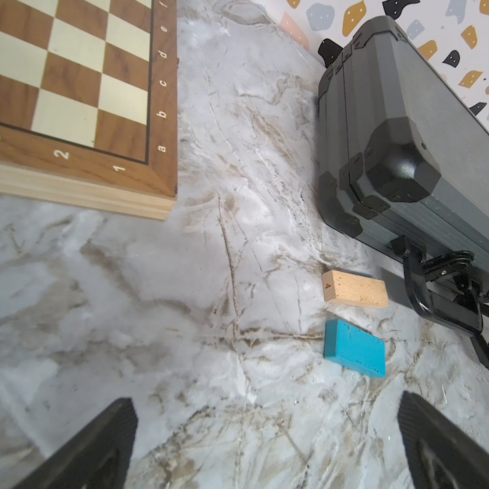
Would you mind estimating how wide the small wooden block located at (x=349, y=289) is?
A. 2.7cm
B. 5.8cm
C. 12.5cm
A.

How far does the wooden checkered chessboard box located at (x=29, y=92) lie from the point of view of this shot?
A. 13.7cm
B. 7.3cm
A.

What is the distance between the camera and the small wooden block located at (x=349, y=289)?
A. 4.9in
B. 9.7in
B.

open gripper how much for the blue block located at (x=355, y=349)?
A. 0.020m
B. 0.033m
B.

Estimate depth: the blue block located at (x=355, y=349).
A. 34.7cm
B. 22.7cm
B.

